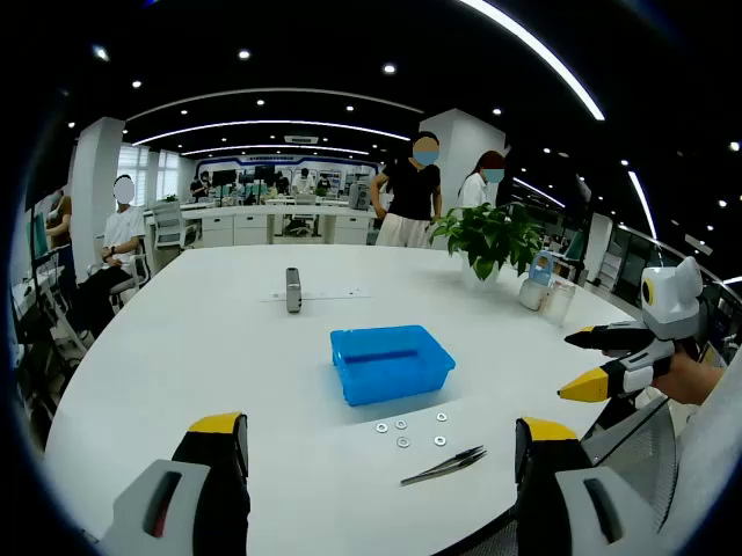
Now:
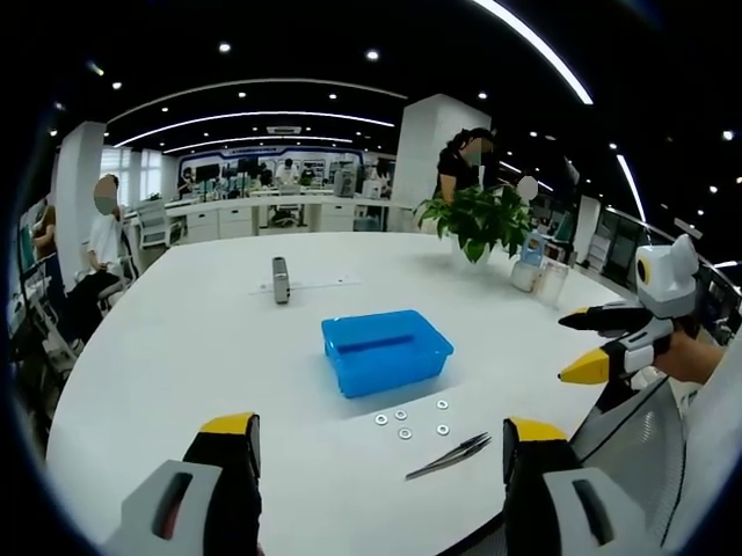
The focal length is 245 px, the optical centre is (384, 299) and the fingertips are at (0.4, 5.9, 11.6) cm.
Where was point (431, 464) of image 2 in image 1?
[426, 472]
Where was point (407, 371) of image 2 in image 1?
[410, 383]
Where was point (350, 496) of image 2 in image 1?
[346, 498]
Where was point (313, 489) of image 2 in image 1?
[311, 489]
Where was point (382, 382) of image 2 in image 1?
[384, 393]
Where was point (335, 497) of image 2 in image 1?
[332, 498]
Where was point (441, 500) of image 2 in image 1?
[433, 507]
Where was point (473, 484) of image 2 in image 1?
[466, 494]
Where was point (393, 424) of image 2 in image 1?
[393, 433]
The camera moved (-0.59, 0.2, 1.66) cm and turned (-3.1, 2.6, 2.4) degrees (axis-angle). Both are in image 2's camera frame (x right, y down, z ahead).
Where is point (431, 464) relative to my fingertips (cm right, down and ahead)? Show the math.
Same point in image 1: (426, 472)
Lens distortion: too large to triangulate
Estimated depth ≈ 22.2 cm
Right of the camera ≈ 5.2 cm
Down from the camera ≈ 18.3 cm
Offset = (right, down, depth) - fingertips = (5.2, 18.3, 22.2) - (0.4, 5.9, 11.6) = (4.8, 12.4, 10.6) cm
Between the fingers? no
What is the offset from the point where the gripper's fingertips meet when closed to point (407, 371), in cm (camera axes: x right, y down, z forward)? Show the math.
Same point in image 1: (410, 383)
Lens distortion: small
Corrected for the turn = (410, 383) rotated by (3.1, -2.6, -2.4) degrees = (402, 367)
Parallax in x = 402 - 407 = -5 px, too small to triangulate
Estimated depth ≈ 31.6 cm
Right of the camera ≈ 3.1 cm
Down from the camera ≈ 9.6 cm
Offset = (right, down, depth) - fingertips = (3.1, 9.6, 31.6) - (0.4, 5.9, 11.6) = (2.7, 3.7, 20.0) cm
Between the fingers? no
